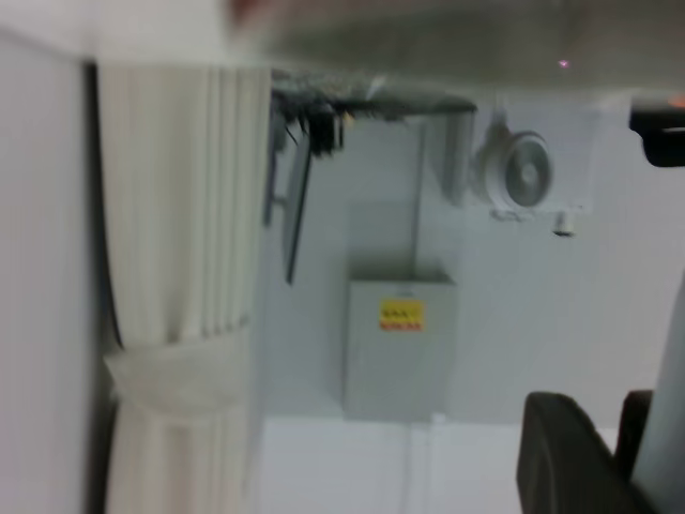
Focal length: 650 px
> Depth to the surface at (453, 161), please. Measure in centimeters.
327.7
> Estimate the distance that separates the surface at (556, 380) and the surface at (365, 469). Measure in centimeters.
111.5
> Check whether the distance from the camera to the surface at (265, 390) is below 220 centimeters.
No
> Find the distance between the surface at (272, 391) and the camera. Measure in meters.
3.476
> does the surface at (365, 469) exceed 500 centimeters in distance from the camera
No
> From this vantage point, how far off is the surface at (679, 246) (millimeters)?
3317
